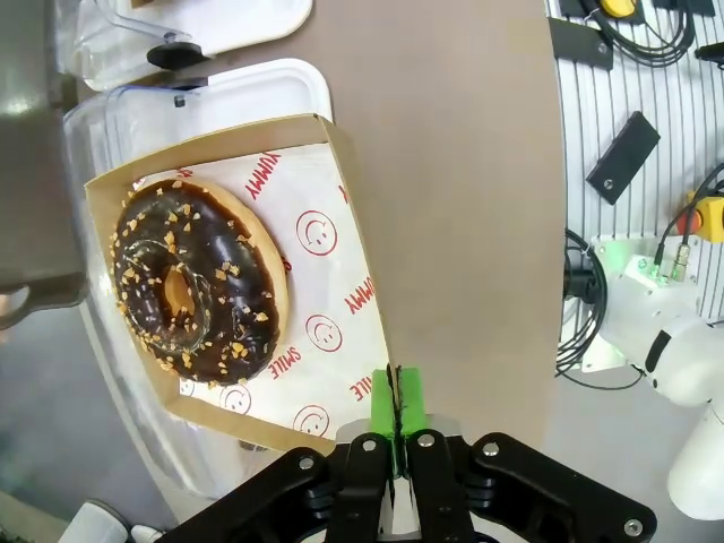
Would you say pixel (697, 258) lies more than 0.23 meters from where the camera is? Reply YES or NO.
YES
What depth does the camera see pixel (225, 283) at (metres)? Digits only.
0.142
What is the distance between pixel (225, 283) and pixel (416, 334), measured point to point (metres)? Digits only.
0.378
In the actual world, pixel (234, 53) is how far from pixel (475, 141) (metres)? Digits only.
0.286
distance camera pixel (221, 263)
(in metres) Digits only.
0.140
